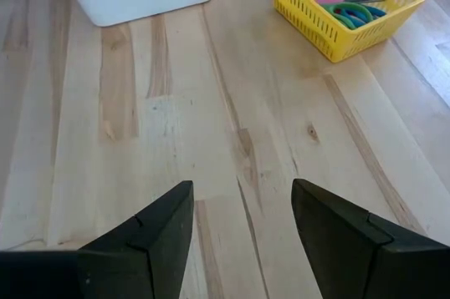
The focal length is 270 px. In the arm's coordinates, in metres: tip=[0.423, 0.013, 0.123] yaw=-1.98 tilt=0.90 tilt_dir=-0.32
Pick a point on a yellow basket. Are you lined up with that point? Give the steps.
Yellow basket: pixel (340, 42)
Where the gripper would land if lowered vertically: (254, 252)
Error right in the image ≈ 0.104 m
Error up in the image ≈ 0.207 m
Image right, in the arm's axes = (cos(yaw), sin(yaw)) = (cos(-1.98), sin(-1.98)) = (-0.398, -0.917)
Image up, in the arm's axes = (-sin(yaw), cos(yaw)) = (0.917, -0.398)
Move = error right × image right + error up × image up = 0.104 × (-0.398, -0.917) + 0.207 × (0.917, -0.398) = (0.148, -0.178) m
Target = tip + move = (0.423, 0.013) + (0.148, -0.178) = (0.571, -0.165) m
Distance to move = √(0.148² + (-0.178)²) = 0.231 m
Lined up (within 0.02 m)? 0.231 ≥ 0.02, so no
